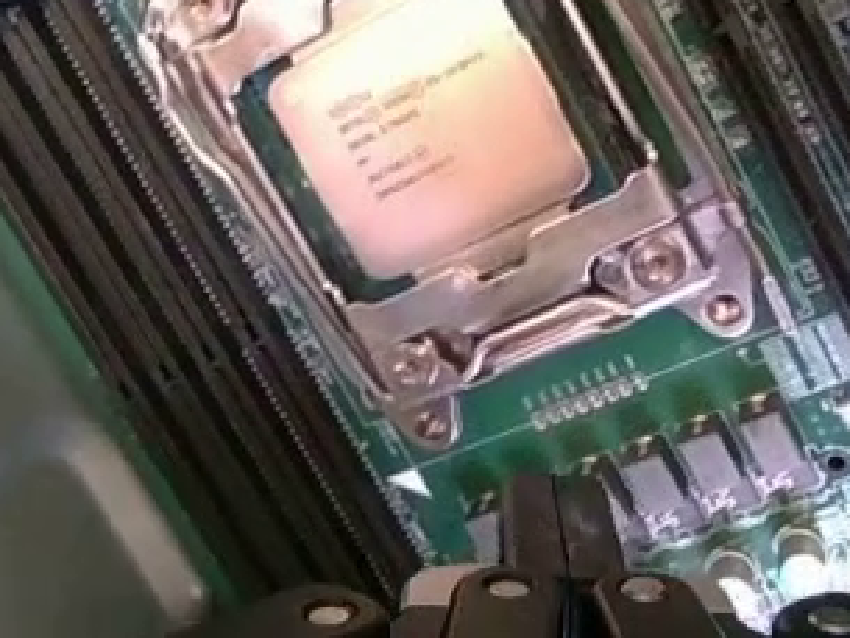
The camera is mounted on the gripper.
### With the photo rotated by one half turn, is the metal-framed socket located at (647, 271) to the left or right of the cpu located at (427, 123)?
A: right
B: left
B

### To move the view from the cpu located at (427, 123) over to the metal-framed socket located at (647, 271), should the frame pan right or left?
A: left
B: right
B

